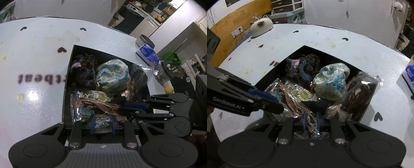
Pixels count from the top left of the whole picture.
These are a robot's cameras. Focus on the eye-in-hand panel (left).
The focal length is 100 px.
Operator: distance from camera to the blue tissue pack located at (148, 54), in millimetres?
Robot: The range from the camera to the blue tissue pack located at (148, 54) is 399 millimetres.
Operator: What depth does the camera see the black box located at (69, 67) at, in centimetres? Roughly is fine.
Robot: The black box located at (69, 67) is at a depth of 16 centimetres.
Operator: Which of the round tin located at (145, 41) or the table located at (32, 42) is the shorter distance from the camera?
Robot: In the depth comparison of the round tin located at (145, 41) and the table located at (32, 42), the closer one is the table.
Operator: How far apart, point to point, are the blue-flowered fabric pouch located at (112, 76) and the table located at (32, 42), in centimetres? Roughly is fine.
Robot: The real-world distance between the blue-flowered fabric pouch located at (112, 76) and the table located at (32, 42) is approximately 27 centimetres.
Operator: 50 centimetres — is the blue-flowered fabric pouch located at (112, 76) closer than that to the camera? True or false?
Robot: True
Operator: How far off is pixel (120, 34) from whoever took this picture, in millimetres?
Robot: Measured from the camera, pixel (120, 34) is 449 millimetres away.
